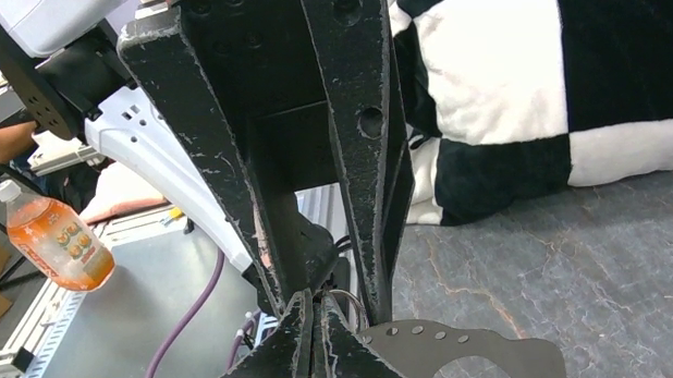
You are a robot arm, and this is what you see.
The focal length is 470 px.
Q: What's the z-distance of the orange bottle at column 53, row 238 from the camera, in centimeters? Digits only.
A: 68.9
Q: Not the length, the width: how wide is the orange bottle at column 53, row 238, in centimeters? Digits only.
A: 9.6
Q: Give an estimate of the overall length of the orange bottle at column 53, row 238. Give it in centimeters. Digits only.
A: 20.3
